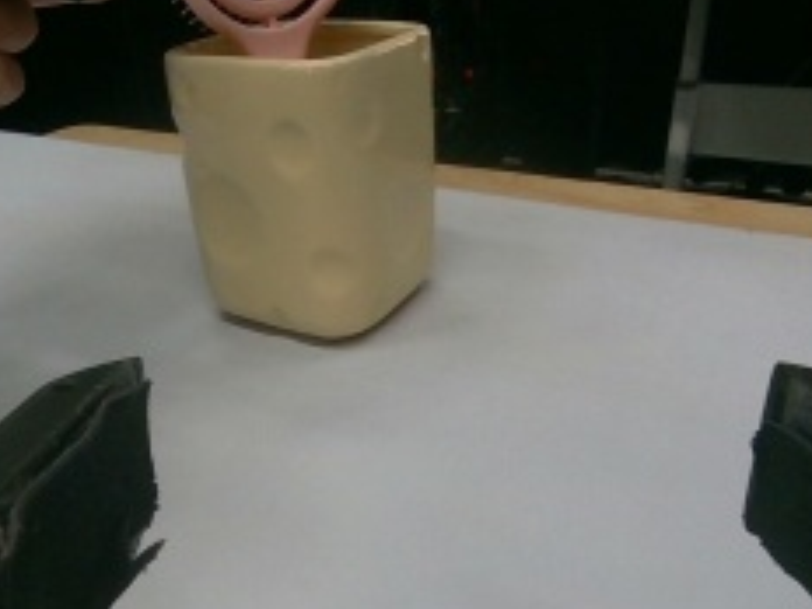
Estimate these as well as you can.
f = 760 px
Teleop here, how wide is the cup so I can set the jaws?
a. 9.6 cm
b. 6.0 cm
c. 15.5 cm
-> a
